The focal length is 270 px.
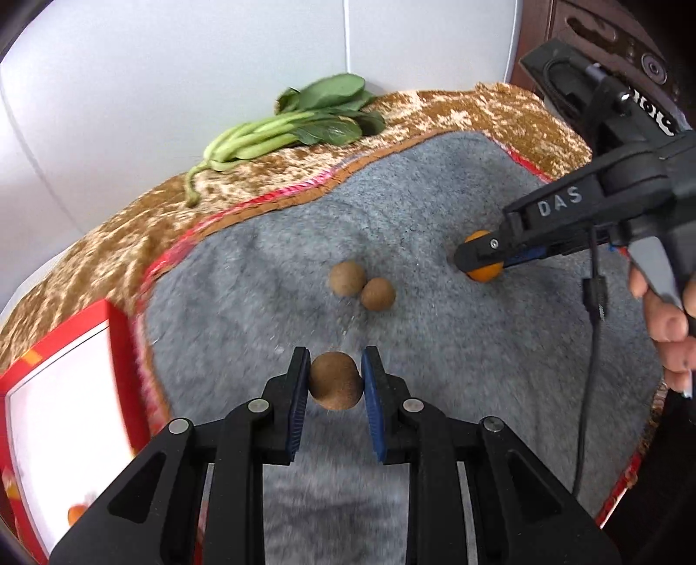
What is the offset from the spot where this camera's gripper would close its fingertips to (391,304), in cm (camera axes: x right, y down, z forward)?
(3.5, -2.2, 3.2)

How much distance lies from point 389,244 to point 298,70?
0.233m

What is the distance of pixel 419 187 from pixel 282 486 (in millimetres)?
228

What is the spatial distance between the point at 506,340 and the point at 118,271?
0.299 m

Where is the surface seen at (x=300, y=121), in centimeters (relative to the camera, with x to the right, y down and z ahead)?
(-3.5, -16.7, 23.6)

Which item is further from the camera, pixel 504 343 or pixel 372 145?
pixel 372 145

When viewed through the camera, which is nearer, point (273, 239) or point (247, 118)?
point (273, 239)

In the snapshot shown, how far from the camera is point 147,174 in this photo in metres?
0.234

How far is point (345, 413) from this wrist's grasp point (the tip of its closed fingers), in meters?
0.037

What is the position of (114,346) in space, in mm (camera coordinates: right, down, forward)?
(-144, 41, 128)

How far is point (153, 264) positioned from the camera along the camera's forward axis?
0.589ft

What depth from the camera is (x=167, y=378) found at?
0.133 m

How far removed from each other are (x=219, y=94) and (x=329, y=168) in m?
0.154

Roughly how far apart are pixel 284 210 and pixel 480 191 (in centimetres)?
17.4

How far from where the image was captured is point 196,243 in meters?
0.176

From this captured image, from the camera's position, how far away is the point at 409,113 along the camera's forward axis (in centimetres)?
28.6

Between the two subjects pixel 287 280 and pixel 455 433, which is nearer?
pixel 455 433

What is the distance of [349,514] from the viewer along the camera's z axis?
0.099 metres

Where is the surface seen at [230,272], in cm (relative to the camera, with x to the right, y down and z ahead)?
(-7.0, -0.8, 17.1)

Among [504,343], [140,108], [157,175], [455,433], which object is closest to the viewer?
[455,433]

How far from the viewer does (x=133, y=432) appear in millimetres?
102

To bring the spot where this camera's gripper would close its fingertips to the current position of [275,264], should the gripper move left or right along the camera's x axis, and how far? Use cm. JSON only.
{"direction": "left", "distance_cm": 4.1}

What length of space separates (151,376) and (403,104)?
41.7 cm

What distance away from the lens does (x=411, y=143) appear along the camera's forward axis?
0.746 ft

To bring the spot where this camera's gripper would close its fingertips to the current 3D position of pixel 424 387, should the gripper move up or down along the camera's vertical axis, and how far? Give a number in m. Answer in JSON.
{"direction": "down", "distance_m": 0.022}

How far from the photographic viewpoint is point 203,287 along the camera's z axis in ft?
0.536

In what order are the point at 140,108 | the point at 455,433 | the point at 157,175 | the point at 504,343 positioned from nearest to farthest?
the point at 455,433 < the point at 504,343 < the point at 140,108 < the point at 157,175
